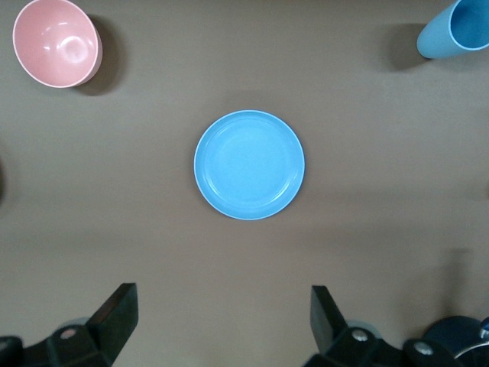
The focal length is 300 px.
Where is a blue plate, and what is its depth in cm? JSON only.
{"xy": [249, 164], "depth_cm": 54.9}
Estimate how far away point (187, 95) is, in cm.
53.1
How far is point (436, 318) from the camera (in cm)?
60.5
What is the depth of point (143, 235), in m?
0.579
